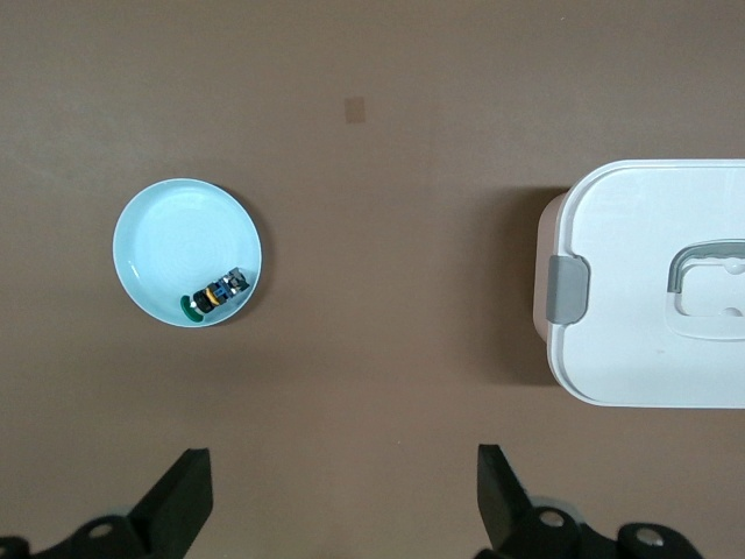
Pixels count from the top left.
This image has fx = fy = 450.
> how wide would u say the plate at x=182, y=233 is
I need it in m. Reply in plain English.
From the image, the width of the plate at x=182, y=233 is estimated at 0.19 meters.
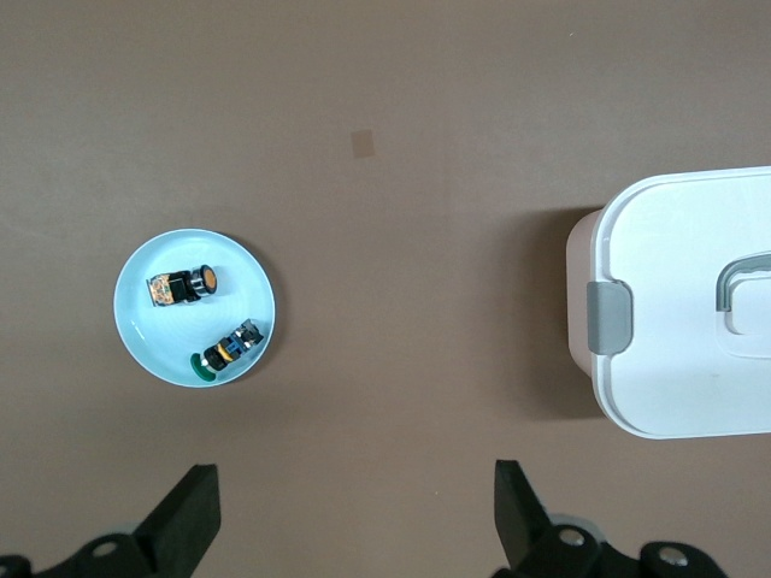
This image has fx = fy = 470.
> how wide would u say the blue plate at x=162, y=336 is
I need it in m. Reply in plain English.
From the image, the width of the blue plate at x=162, y=336 is estimated at 0.19 meters.
